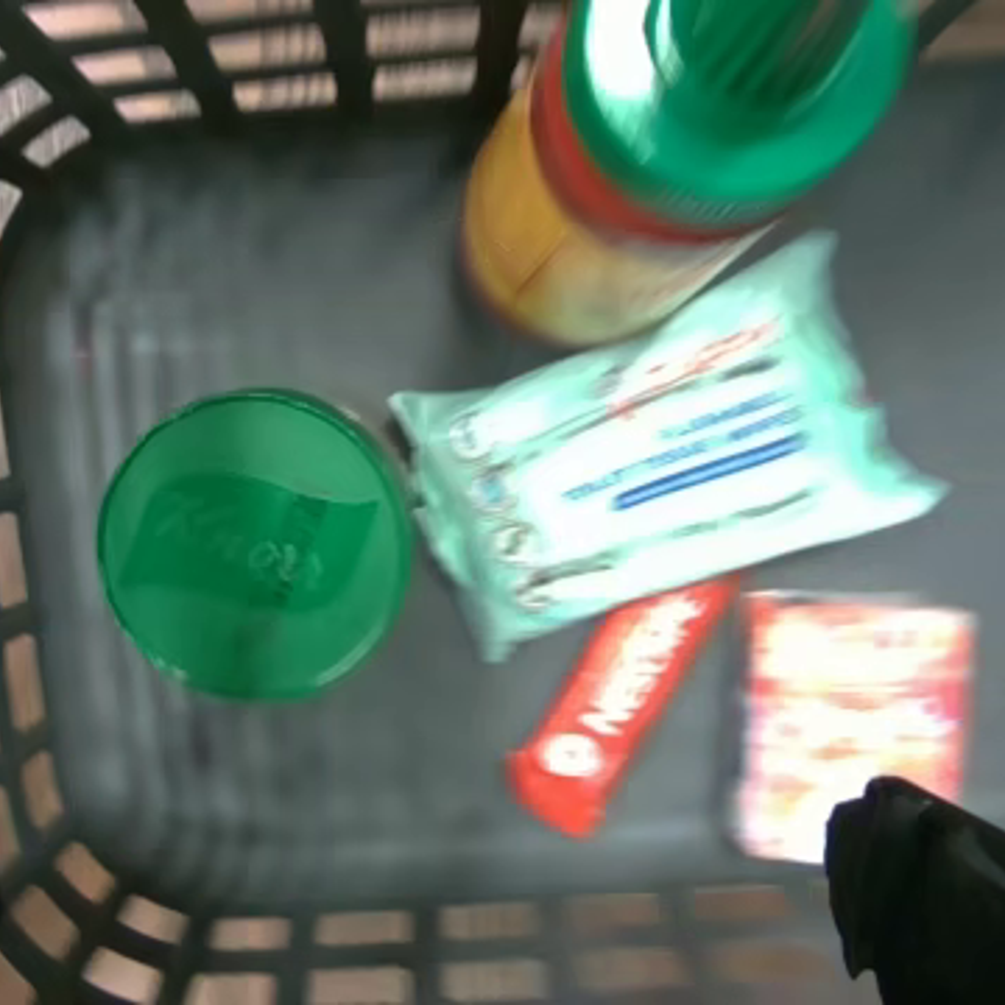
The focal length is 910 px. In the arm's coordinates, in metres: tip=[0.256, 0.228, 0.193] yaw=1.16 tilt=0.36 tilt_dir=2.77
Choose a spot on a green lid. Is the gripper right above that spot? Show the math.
Green lid: at (255, 545)
Where the gripper would land: (433, 559)
Gap right in the image ≈ -0.036 m
Gap up in the image ≈ 0.016 m
Image right, in the arm's axes = (cos(yaw), sin(yaw)) = (cos(1.16), sin(1.16)) = (0.399, 0.917)
Image up, in the arm's axes = (-sin(yaw), cos(yaw)) = (-0.917, 0.399)
Move = gap right × image right + gap up × image up = -0.036 × (0.399, 0.917) + 0.016 × (-0.917, 0.399) = (-0.029, -0.027) m
Goal = tip + move = (0.256, 0.228) + (-0.029, -0.027) = (0.227, 0.201) m
Length of the move = √((-0.029)² + (-0.027)²) = 0.040 m
Lined up (within 0.02 m)? 0.040 ≥ 0.02, so no
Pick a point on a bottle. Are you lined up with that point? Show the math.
Bottle: at (702, 101)
Where the gripper would land: (433, 559)
Gap right in the image ≈ 0.032 m
Gap up in the image ≈ 0.080 m
Image right, in the arm's axes = (cos(yaw), sin(yaw)) = (cos(1.16), sin(1.16)) = (0.399, 0.917)
Image up, in the arm's axes = (-sin(yaw), cos(yaw)) = (-0.917, 0.399)
Move = gap right × image right + gap up × image up = 0.032 × (0.399, 0.917) + 0.080 × (-0.917, 0.399) = (-0.061, 0.061) m
Goal = tip + move = (0.256, 0.228) + (-0.061, 0.061) = (0.195, 0.289) m
Length of the move = √((-0.061)² + 0.061²) = 0.086 m
Lined up (within 0.02 m)? 0.086 ≥ 0.02, so no
